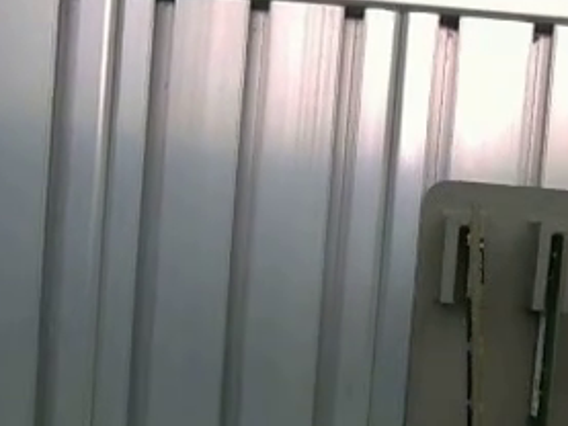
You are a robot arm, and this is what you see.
Give me the depth of the ram at <536, 410>.
a: 52.1 centimeters
b: 30.5 centimeters
b
Give me the depth of the spot at <327, 193>.
a: 34.5 centimeters
b: 19.6 centimeters
c: 11.2 centimeters
a
Give me the depth of the spot at <380, 140>.
a: 48.6 centimeters
b: 34.3 centimeters
b
Give me the depth of the spot at <160, 271>.
a: 9.2 centimeters
b: 18.0 centimeters
c: 69.2 centimeters
d: 35.3 centimeters
d
Give me the depth of the spot at <5, 9>.
a: 37.1 centimeters
b: 77.9 centimeters
a
Give me the depth of the spot at <232, 54>.
a: 35.4 centimeters
b: 16.4 centimeters
a
camera to the spot at <9, 304> distance pls
a: 18.8 centimeters
b: 36.3 centimeters
c: 69.8 centimeters
d: 9.8 centimeters
b
